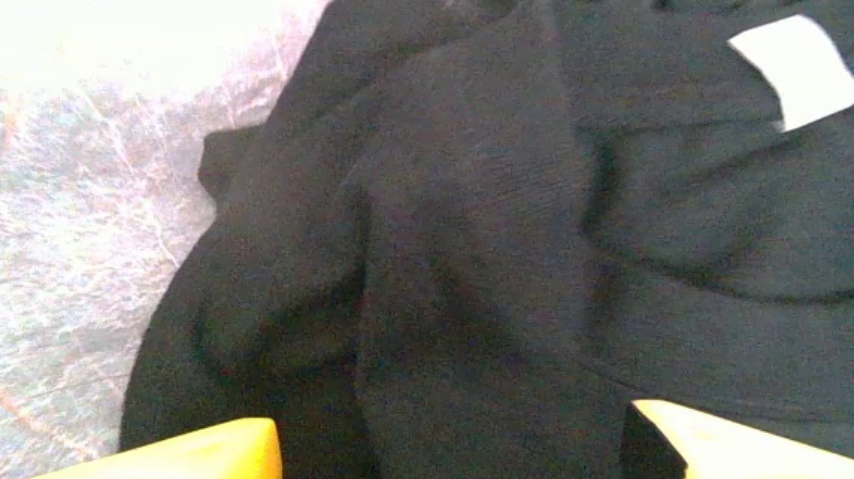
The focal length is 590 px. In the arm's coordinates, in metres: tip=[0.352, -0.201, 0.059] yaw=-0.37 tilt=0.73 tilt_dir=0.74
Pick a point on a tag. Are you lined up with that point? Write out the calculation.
Tag: pixel (796, 70)
Where the gripper would land if lowered vertically: (418, 419)
Gap right in the image: about 0.096 m
Gap up in the image: about 0.079 m
Image right, in the arm's axes = (cos(yaw), sin(yaw)) = (cos(-0.37), sin(-0.37)) = (0.932, -0.362)
Image up, in the arm's axes = (-sin(yaw), cos(yaw)) = (0.362, 0.932)
Move = gap right * image right + gap up * image up = 0.096 * (0.932, -0.362) + 0.079 * (0.362, 0.932) = (0.118, 0.039) m
Target = tip + move = (0.352, -0.201) + (0.118, 0.039) = (0.470, -0.162) m
Distance to move = sqrt(0.118^2 + 0.039^2) = 0.124 m
Lined up (within 0.02 m)? 0.124 >= 0.02, so no
